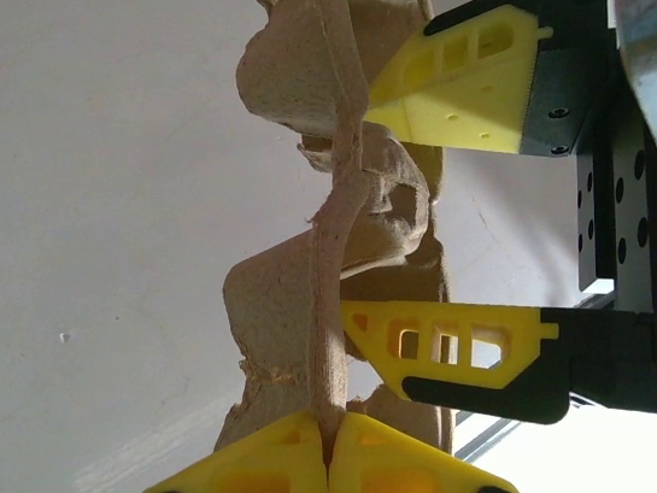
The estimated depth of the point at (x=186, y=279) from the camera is 11.2 inches.
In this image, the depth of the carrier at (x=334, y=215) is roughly 3.8 inches.
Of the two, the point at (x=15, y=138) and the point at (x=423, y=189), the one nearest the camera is the point at (x=423, y=189).
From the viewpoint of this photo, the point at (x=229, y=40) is 11.6 inches away.
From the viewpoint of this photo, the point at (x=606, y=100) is 5.6 inches away.
